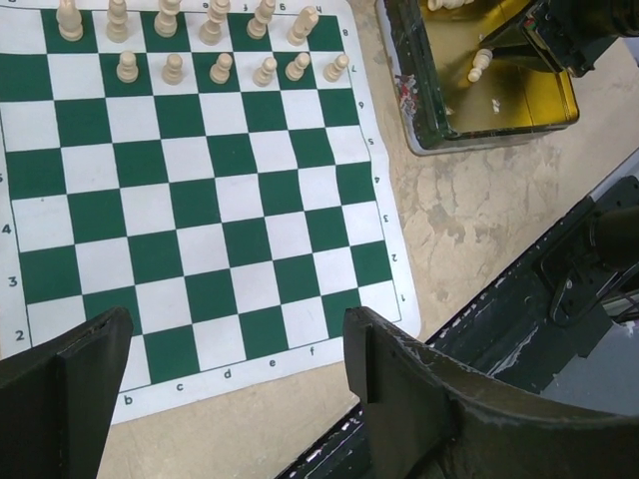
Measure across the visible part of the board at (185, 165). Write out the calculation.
Actual size ≈ 28.8 cm
Edges: (167, 38), (219, 393)
Apparent size = sqrt((219 - 167)^2 + (393 - 38)^2) = 359 px
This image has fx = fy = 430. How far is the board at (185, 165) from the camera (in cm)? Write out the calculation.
Depth = focal length * actual size / apparent size = 430 * 28.8 / 359 = 34.5 cm
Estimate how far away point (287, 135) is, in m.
0.375
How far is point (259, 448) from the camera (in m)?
0.332
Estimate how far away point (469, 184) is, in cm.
43.5
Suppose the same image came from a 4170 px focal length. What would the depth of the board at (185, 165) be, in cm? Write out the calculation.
Depth = focal length * actual size / apparent size = 4170 * 28.8 / 359 = 334.5 cm
